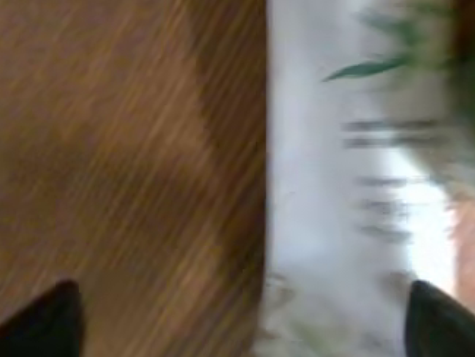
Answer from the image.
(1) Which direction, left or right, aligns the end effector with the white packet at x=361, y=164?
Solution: right
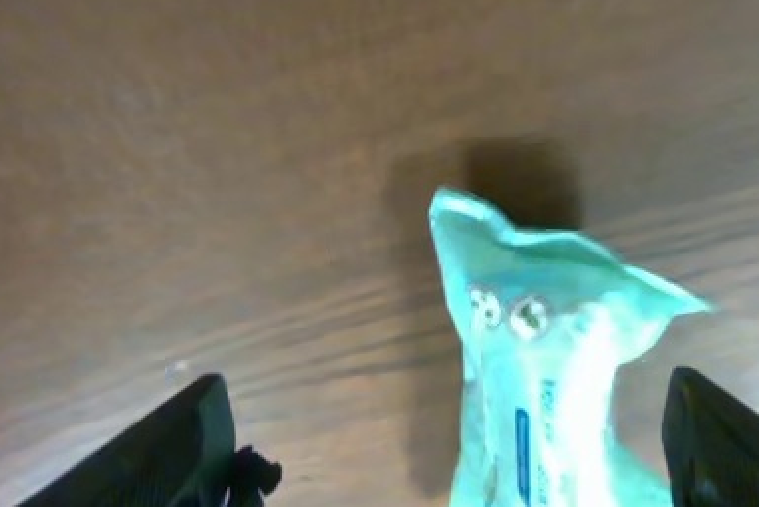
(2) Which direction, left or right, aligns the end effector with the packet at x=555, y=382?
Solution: right
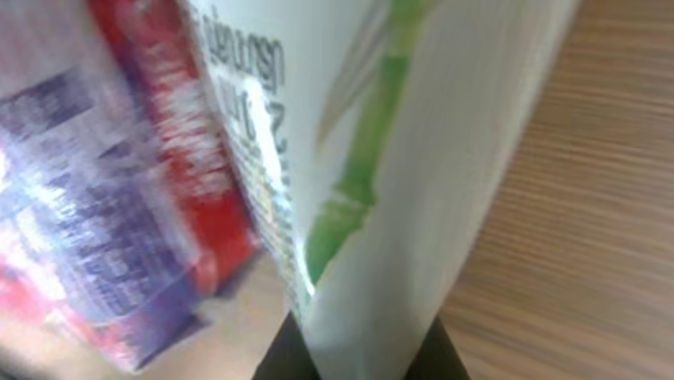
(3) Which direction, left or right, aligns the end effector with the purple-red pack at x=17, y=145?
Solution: left
